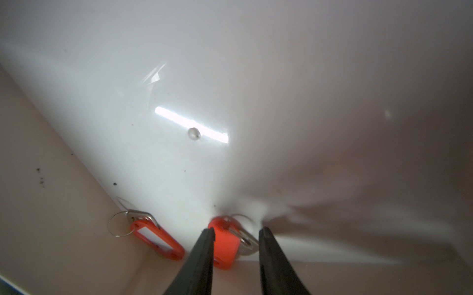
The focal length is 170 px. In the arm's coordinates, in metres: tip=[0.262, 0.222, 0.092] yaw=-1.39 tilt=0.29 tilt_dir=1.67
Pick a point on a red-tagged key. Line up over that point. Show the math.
Red-tagged key: pixel (224, 245)
Going straight down, the gripper lands at: (235, 236)
Gap right in the image ≈ -0.007 m
Gap up in the image ≈ -0.010 m
Image right, in the arm's axes = (cos(yaw), sin(yaw)) = (cos(-1.39), sin(-1.39)) = (0.180, -0.984)
Image up, in the arm's axes = (-sin(yaw), cos(yaw)) = (0.984, 0.180)
Move = gap right · image right + gap up · image up = -0.007 · (0.180, -0.984) + (-0.010) · (0.984, 0.180) = (-0.011, 0.005) m
New position = tip + move = (0.262, 0.222) + (-0.011, 0.005) = (0.251, 0.227) m
Distance to move = √((-0.011)² + 0.005²) = 0.012 m
Lined up before the move (within 0.02 m)? 0.012 < 0.02, so yes
